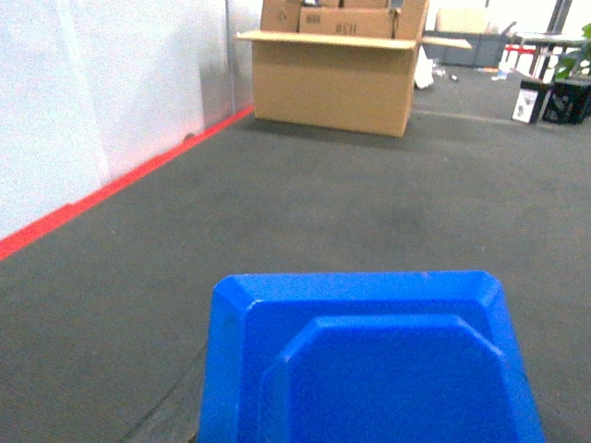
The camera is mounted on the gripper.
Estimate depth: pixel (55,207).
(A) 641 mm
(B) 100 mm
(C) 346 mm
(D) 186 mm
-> (A) 641 mm
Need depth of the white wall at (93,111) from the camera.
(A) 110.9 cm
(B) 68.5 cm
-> (B) 68.5 cm
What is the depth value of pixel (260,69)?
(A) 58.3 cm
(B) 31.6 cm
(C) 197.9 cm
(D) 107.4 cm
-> (D) 107.4 cm
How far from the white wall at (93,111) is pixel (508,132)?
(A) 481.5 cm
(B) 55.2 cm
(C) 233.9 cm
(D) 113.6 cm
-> (D) 113.6 cm
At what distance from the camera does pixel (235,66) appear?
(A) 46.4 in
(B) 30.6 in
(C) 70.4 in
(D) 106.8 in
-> (A) 46.4 in
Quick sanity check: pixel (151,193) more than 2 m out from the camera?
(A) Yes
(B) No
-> (B) No
